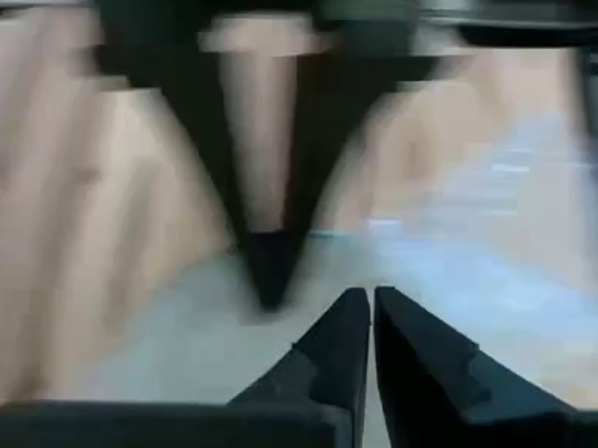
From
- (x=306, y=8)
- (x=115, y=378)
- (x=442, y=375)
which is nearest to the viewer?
(x=442, y=375)

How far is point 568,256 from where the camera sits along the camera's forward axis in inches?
10.33

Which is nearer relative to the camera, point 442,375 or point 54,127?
point 442,375

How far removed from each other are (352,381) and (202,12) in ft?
0.294

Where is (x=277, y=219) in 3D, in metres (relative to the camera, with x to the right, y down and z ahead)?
(-0.006, -0.001, 0.144)

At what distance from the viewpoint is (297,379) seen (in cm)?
6.5

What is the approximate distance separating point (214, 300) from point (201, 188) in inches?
2.37

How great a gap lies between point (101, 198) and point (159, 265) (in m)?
0.047

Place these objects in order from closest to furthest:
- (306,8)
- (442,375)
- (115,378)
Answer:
(442,375) < (306,8) < (115,378)

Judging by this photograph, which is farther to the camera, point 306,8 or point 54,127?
point 54,127

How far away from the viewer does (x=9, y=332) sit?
234mm

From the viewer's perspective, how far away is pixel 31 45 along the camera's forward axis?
28.9 cm

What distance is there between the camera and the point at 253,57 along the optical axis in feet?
0.989

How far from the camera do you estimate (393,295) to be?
98mm

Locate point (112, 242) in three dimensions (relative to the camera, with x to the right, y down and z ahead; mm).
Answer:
(-93, 9, 252)

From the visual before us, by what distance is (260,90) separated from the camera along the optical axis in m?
0.293

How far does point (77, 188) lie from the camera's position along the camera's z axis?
25.9 cm

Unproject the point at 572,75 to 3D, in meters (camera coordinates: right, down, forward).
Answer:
(0.174, -0.094, 0.304)

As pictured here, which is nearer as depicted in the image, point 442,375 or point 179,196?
point 442,375

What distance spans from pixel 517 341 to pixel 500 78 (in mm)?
159

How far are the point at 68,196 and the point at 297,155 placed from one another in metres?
0.171

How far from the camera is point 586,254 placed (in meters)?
0.263

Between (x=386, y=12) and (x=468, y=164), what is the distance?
0.587ft
